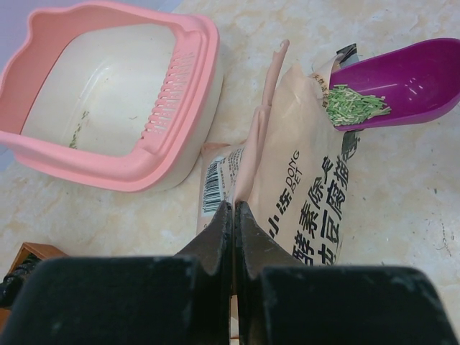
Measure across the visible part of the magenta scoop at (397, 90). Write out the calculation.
Actual size ≈ 5.9 cm
Edges: (393, 51), (402, 124)
Apparent size = √((402 − 393)² + (124 − 51)²) = 74 px
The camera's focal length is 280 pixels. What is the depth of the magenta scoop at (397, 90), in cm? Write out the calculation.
Distance = focal length × actual size ÷ apparent size = 280 × 5.9 ÷ 74 = 22.3 cm
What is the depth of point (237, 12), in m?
0.50
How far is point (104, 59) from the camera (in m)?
0.56
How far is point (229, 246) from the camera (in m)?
0.09
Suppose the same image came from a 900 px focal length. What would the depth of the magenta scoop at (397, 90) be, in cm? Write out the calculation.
Distance = focal length × actual size ÷ apparent size = 900 × 5.9 ÷ 74 = 71.8 cm
